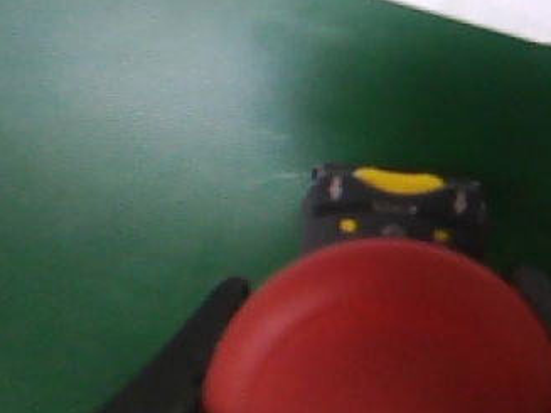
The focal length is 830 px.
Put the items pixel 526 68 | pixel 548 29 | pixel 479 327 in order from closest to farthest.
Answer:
pixel 479 327
pixel 526 68
pixel 548 29

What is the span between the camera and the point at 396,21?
0.574 ft

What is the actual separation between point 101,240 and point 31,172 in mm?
21

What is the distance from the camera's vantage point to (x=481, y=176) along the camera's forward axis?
0.178m

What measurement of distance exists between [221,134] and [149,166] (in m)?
0.017

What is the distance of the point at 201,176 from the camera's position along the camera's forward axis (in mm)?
185

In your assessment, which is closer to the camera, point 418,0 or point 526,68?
point 526,68

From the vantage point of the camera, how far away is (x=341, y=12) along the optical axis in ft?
0.577

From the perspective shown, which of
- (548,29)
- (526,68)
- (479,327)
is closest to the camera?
(479,327)

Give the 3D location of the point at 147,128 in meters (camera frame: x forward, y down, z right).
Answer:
(0.185, -0.017, -0.028)

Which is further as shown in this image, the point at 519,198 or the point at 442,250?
the point at 519,198

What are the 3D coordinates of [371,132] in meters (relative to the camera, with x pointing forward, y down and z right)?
(0.179, -0.016, 0.021)

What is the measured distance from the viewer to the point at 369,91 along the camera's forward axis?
178 mm

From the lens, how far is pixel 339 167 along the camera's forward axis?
148mm

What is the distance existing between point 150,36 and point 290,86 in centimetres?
3.2

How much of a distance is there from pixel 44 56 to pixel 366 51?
70 millimetres

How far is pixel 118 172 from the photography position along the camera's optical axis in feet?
0.613

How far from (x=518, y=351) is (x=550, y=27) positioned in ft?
0.585

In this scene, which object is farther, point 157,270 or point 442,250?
point 157,270

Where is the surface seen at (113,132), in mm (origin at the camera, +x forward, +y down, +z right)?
(186, -16, -35)

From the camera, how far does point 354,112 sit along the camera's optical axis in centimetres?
17.9

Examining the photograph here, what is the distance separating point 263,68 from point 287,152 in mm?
19

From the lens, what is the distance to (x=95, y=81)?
185 millimetres
